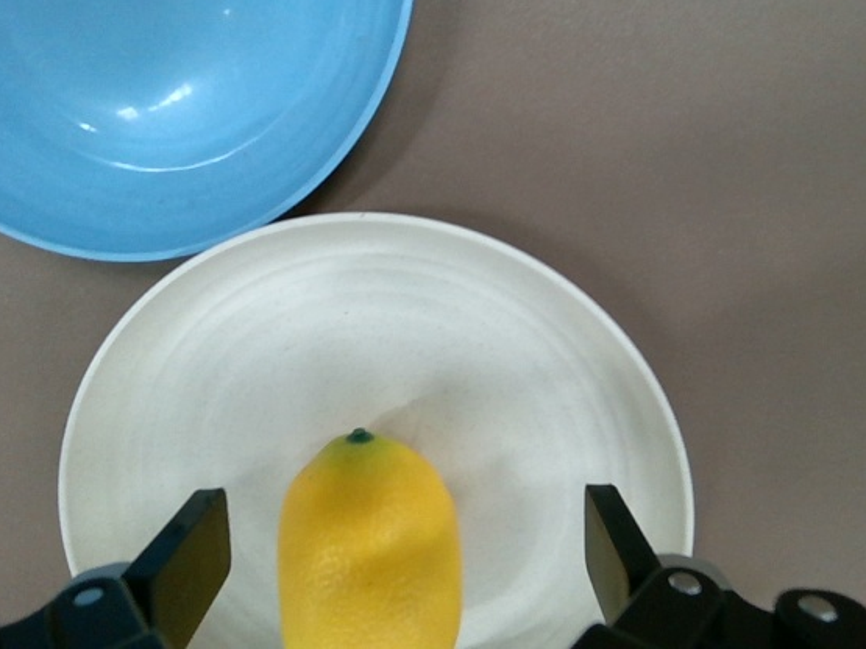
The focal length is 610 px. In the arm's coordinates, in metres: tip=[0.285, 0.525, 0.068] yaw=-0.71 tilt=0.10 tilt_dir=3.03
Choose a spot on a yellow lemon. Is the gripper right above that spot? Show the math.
Yellow lemon: pixel (369, 548)
Spot straight below the gripper: (429, 410)
Gap right in the picture ≈ -0.013 m
Gap up in the picture ≈ -0.020 m
Picture right, in the arm's axes = (cos(yaw), sin(yaw)) = (cos(-0.71), sin(-0.71)) = (0.758, -0.652)
Picture up, in the arm's axes = (-sin(yaw), cos(yaw)) = (0.652, 0.758)
Move = gap right · picture right + gap up · picture up = -0.013 · (0.758, -0.652) + (-0.020) · (0.652, 0.758) = (-0.023, -0.007) m
Target = tip + move = (0.285, 0.525) + (-0.023, -0.007) = (0.262, 0.518) m
Length of the move = √((-0.023)² + (-0.007)²) = 0.024 m
Lined up (within 0.02 m)? 0.024 ≥ 0.02, so no
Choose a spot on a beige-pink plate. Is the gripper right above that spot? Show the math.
Beige-pink plate: pixel (490, 322)
Spot straight below the gripper: (429, 410)
Gap right in the picture ≈ 0.023 m
Gap up in the picture ≈ 0.034 m
Picture right, in the arm's axes = (cos(yaw), sin(yaw)) = (cos(-0.71), sin(-0.71)) = (0.758, -0.652)
Picture up, in the arm's axes = (-sin(yaw), cos(yaw)) = (0.652, 0.758)
Move = gap right · picture right + gap up · picture up = 0.023 · (0.758, -0.652) + 0.034 · (0.652, 0.758) = (0.040, 0.011) m
Target = tip + move = (0.285, 0.525) + (0.040, 0.011) = (0.325, 0.536) m
Length of the move = √(0.040² + 0.011²) = 0.041 m
Lined up (within 0.02 m)? 0.041 ≥ 0.02, so no
